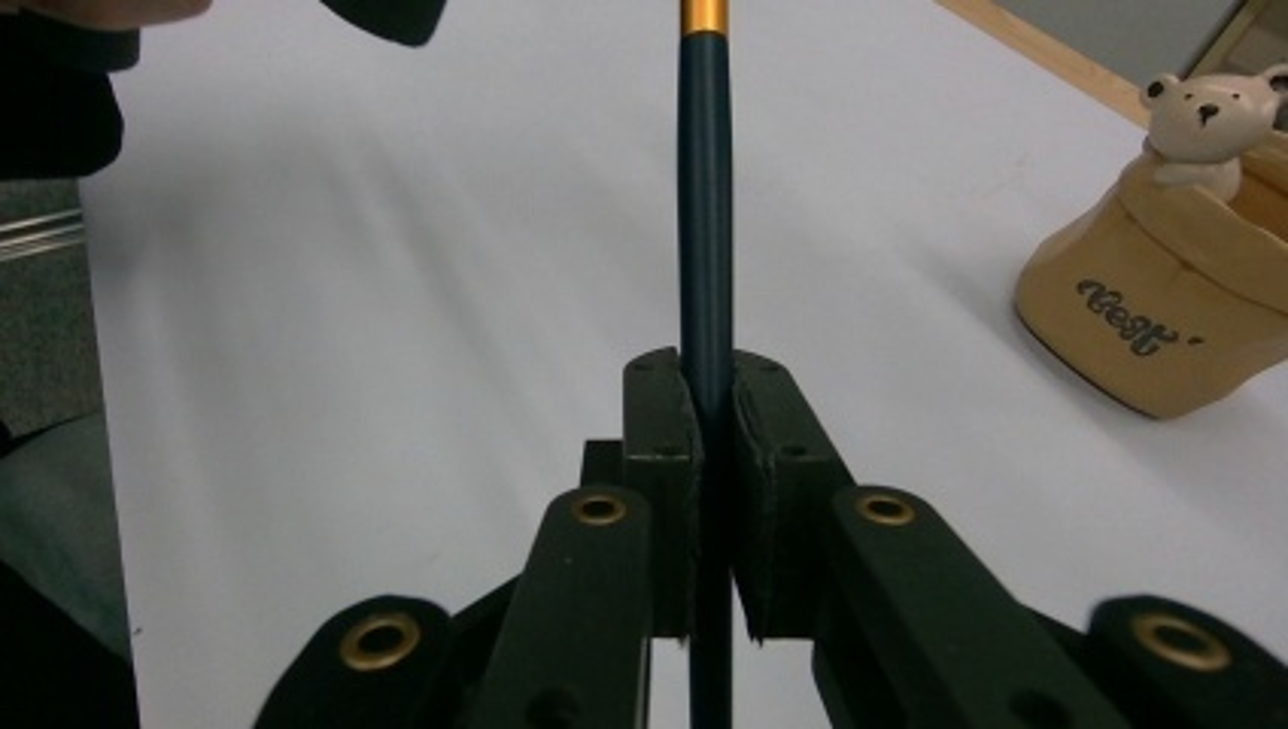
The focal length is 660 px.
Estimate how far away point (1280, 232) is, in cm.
22.9
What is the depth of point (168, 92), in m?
0.303
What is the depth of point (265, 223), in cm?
25.8
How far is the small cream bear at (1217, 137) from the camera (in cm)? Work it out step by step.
Actual size ≈ 3.5 cm
Edge pixels: (1213, 76), (1222, 197)
Size in pixels = √((1222 − 1213)² + (197 − 76)²) = 121 px
Depth = focal length × actual size ÷ size in pixels = 660 × 3.5 ÷ 121 = 19.1 cm
